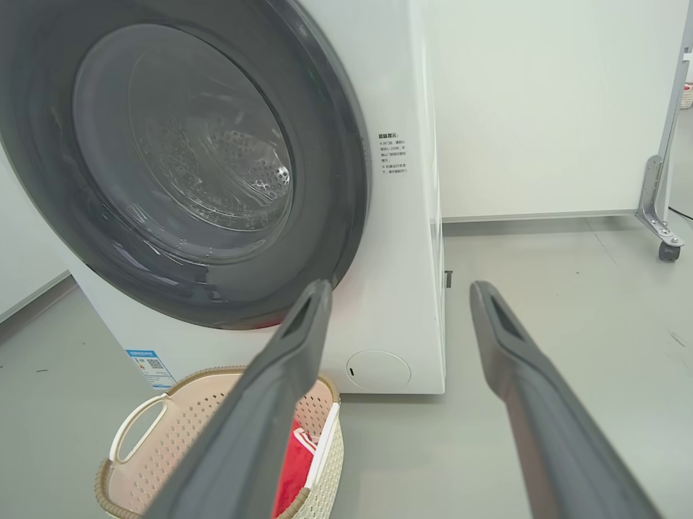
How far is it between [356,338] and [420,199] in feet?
0.806

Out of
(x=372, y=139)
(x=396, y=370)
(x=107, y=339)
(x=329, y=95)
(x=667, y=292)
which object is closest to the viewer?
(x=329, y=95)

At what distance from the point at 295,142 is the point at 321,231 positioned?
10.1 cm

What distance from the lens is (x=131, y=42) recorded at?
408 mm

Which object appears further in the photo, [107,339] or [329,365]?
[107,339]

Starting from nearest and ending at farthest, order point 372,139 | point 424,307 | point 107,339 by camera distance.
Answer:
1. point 372,139
2. point 424,307
3. point 107,339

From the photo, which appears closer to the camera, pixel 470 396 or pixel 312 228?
pixel 312 228

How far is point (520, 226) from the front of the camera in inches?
42.05

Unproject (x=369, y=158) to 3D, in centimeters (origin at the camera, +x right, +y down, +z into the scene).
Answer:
(2.5, -10.8, 38.0)

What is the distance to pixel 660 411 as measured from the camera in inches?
19.43

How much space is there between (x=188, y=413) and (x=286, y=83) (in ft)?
1.639

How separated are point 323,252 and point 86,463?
60.8 centimetres

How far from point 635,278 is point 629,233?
0.233m

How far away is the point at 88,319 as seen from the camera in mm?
1052

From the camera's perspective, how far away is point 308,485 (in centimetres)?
37.7

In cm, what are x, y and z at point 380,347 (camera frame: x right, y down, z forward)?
(5.2, 13.5, 54.3)

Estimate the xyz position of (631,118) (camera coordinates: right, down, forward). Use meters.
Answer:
(0.700, -0.350, 0.788)

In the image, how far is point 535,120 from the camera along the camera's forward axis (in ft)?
2.792

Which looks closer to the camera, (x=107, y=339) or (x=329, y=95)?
(x=329, y=95)

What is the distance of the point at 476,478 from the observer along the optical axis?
0.478 meters

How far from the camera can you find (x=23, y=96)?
428 millimetres

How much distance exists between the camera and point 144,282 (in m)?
0.525

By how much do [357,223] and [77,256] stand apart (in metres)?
0.411
